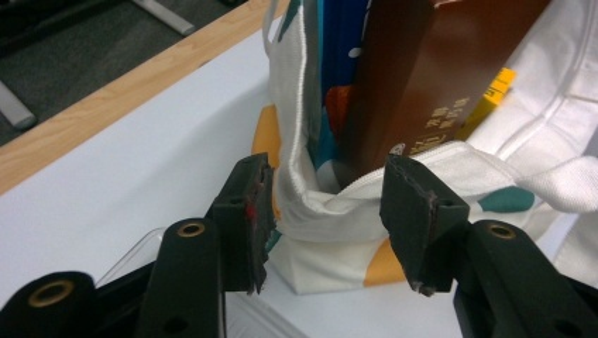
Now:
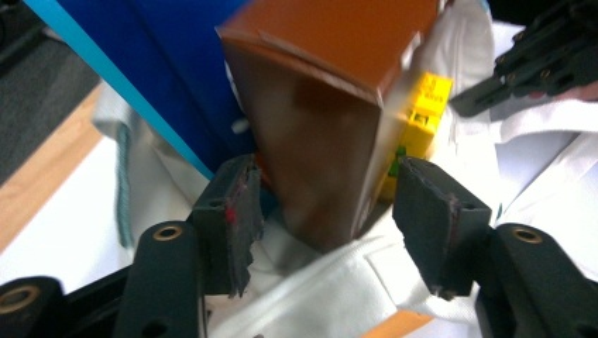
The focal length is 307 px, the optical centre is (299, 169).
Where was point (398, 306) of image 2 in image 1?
hidden
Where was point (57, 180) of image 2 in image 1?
[145, 96]
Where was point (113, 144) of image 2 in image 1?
[201, 78]
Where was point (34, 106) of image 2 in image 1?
[99, 54]
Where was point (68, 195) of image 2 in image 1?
[157, 106]
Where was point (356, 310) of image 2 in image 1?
hidden
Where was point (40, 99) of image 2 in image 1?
[106, 49]
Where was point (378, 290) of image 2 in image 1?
hidden
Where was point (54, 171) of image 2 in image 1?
[144, 88]
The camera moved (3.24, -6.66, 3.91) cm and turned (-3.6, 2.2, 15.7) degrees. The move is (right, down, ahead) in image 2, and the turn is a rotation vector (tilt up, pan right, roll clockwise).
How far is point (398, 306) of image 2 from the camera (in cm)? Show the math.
In image 1: hidden, so can't triangulate
Estimated depth ≈ 13.3 cm
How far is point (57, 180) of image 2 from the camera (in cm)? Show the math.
In image 1: (145, 96)
Lens distortion: small
Without the rotation = (145, 96) rotated by (3.6, -2.2, -15.7) degrees = (111, 122)
Disparity in y = 122 − 180 = -58 px
Pixels from centre = 122 − 169 = -47 px
Depth = (focal length × move down − pixels from centre × move ahead) / disparity = (307 × (-6.66) − (-47) × 3.91) / (-58) = (-2044.62 − (-183.77)) / (-58) = -1860.85 / (-58) = 32.1 cm
